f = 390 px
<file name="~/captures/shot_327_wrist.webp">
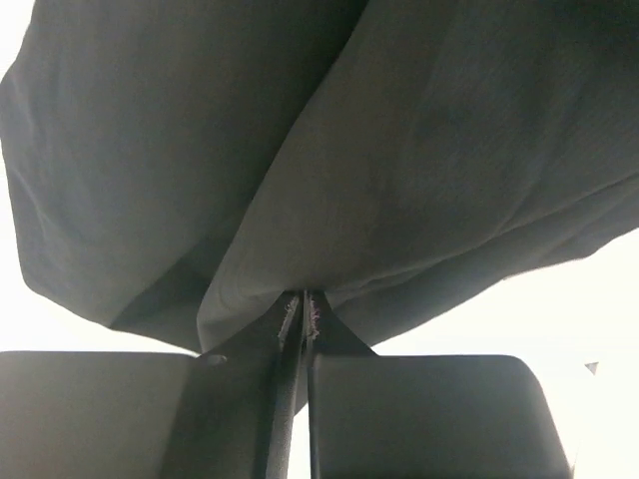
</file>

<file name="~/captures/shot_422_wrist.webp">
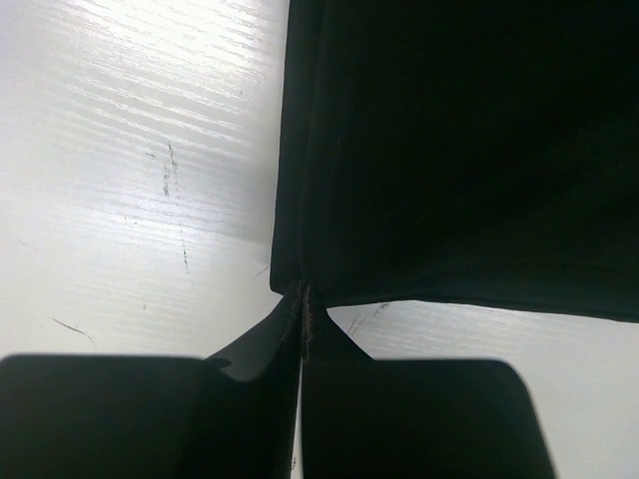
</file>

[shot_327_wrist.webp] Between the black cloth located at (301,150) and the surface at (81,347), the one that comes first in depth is the black cloth located at (301,150).
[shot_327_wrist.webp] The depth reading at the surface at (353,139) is twelve centimetres.
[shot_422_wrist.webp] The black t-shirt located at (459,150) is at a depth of fourteen centimetres.
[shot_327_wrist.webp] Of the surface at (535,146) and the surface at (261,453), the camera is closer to the surface at (261,453).
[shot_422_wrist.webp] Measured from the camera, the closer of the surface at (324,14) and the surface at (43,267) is the surface at (324,14).
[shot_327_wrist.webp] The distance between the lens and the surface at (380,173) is thirteen centimetres.
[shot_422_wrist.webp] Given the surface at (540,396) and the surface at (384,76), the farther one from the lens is the surface at (540,396).
